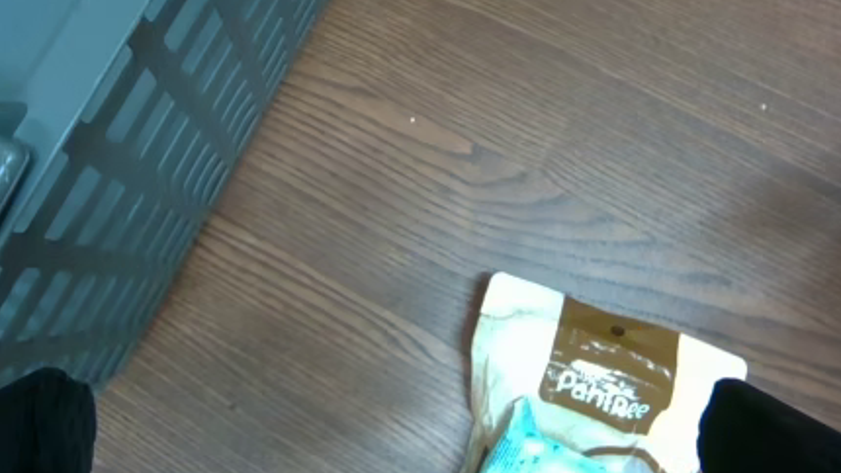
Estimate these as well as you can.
Relative to the packet @ (593, 380), is a leftward gripper move in the camera view a move away from or toward it?
away from
If this image is rotated 90 degrees counterclockwise, would the packet @ (593, 380) end up above or below the gripper?
above
